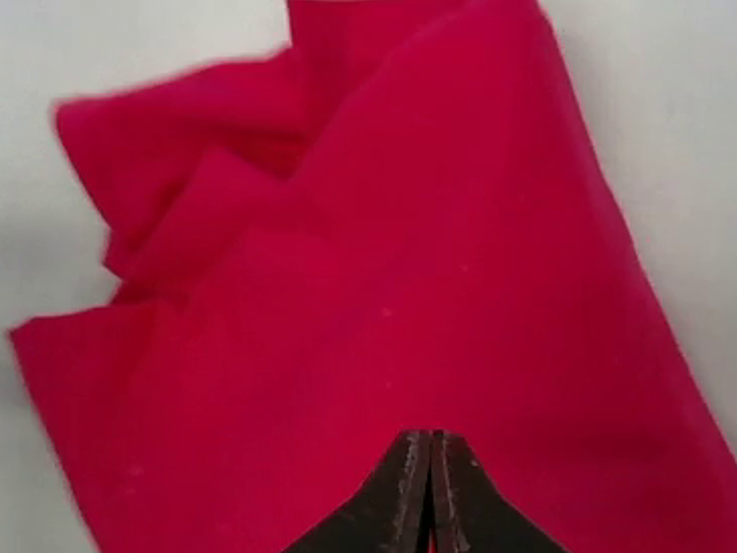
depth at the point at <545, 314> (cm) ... 25.4
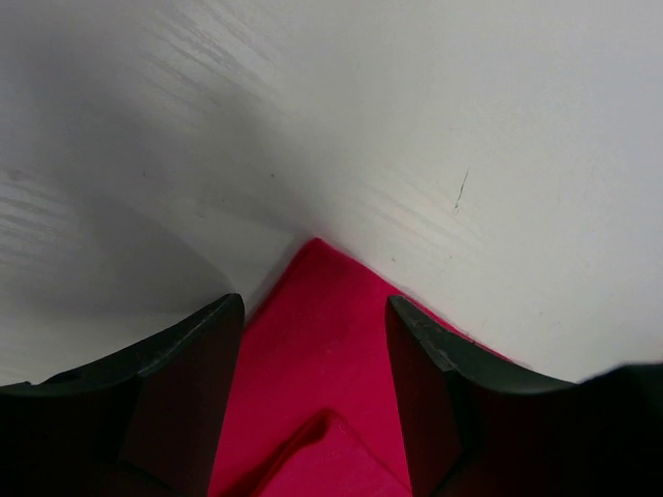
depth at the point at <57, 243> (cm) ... 11.6
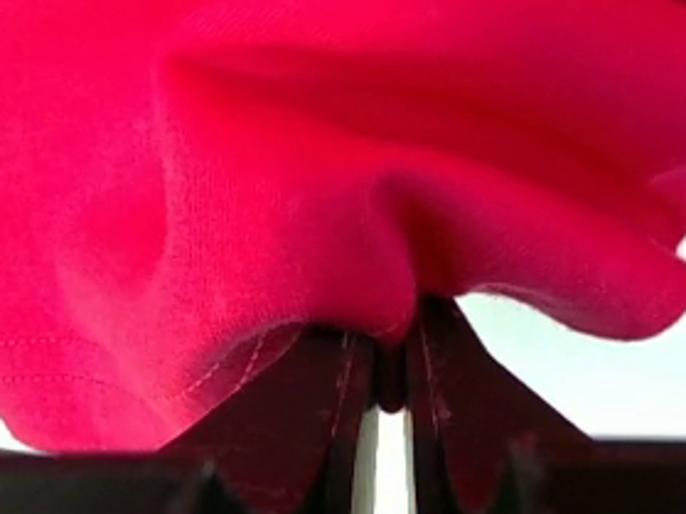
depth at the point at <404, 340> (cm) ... 12.3
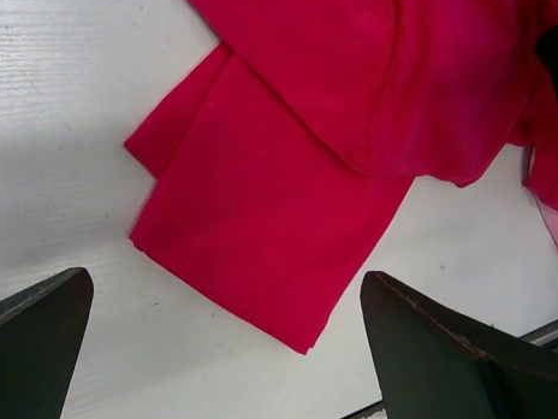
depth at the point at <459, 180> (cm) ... 33.4
